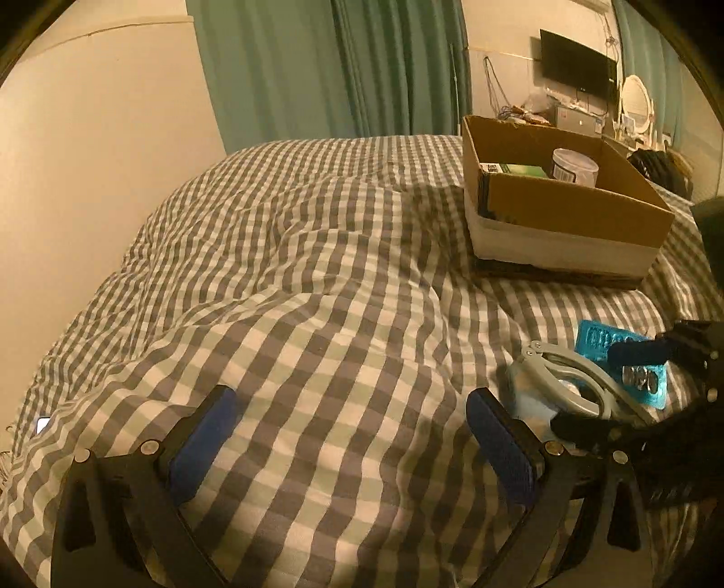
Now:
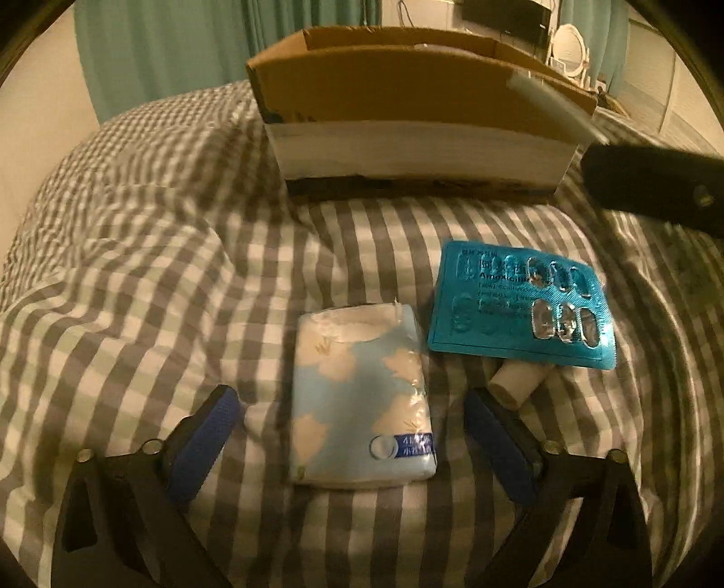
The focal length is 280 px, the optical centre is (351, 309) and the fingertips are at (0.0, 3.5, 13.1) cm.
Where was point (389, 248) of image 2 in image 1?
[553, 323]
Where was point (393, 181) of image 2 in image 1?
[549, 271]
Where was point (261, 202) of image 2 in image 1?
[452, 269]
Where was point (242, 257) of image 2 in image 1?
[456, 314]
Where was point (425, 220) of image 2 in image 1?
[569, 304]
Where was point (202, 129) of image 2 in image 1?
[390, 192]
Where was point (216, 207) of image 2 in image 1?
[432, 270]
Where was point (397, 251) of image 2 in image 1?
[557, 326]
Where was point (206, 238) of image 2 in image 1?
[429, 295]
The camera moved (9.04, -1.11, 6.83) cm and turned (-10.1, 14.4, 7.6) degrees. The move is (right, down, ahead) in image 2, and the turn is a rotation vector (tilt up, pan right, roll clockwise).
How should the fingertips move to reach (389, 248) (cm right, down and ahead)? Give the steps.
Same point in image 1: (553, 323)
Lens distortion: too large to triangulate
Depth by eye ~ 15.0 cm
Right of the camera = (x - centre x) * depth / focal length = (389 - 351) * 15.0 / 280 = 2.0 cm
Down from the camera = (y - centre y) * depth / focal length = (248 - 309) * 15.0 / 280 = -3.3 cm
From the fingertips = (right, down, depth) - fingertips = (2.0, -3.3, 15.0) - (0.0, 3.5, 13.1) = (2.0, -6.8, 1.9) cm
Would closing now pinch that exact spot? no
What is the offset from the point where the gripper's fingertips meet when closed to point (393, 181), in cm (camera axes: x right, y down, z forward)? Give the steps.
Same point in image 1: (549, 271)
Lens distortion: too large to triangulate
Depth by eye ~ 16.8 cm
Right of the camera ~ 2.8 cm
Down from the camera ~ -8.4 cm
From the fingertips = (right, down, depth) - fingertips = (2.8, -8.4, 16.8) - (0.0, 3.5, 13.1) = (2.8, -11.9, 3.7) cm
Would closing now pinch that exact spot? no
